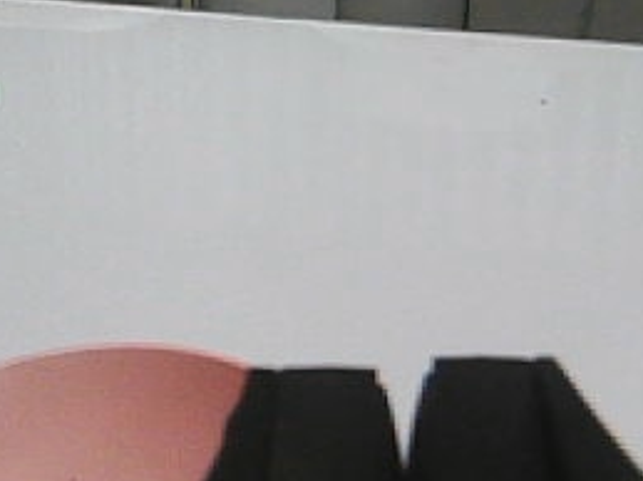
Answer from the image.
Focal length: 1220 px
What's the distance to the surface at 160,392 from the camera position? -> 39 centimeters.
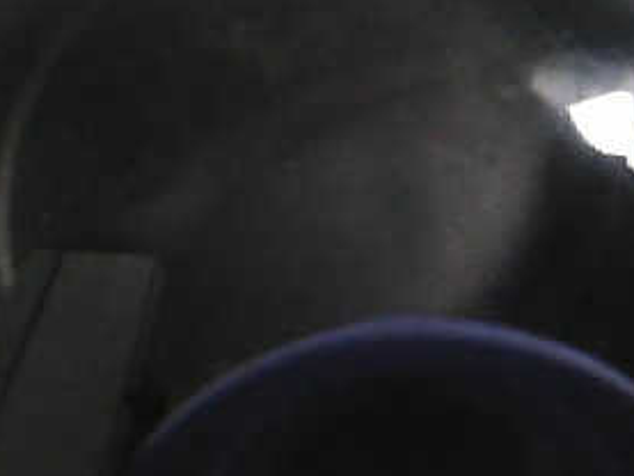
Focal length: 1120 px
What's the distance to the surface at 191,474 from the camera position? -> 10 centimeters.
